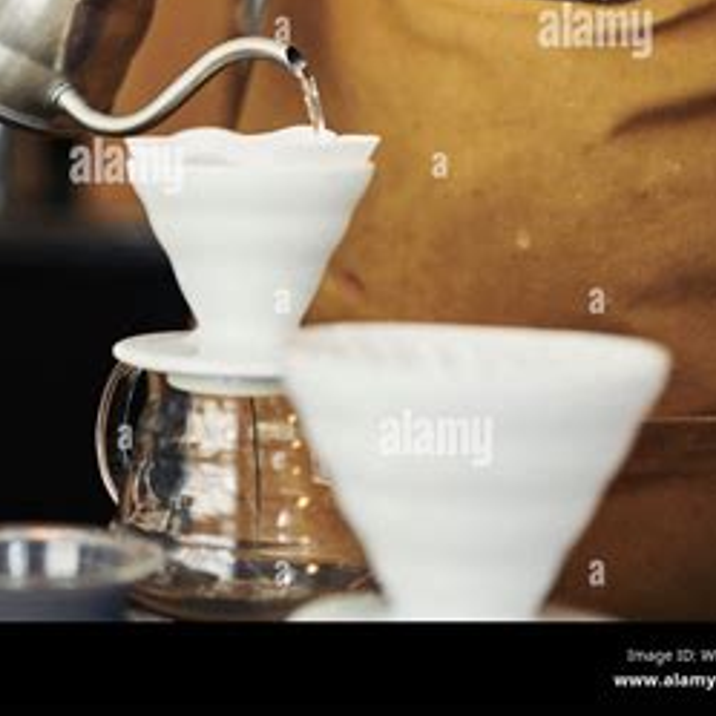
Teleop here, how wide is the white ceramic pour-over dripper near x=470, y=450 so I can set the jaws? I'd put it at 0.10 meters.
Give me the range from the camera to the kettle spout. Roughly 1.23 meters from the viewpoint.
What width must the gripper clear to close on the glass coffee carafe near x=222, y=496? It measures about 0.12 meters.
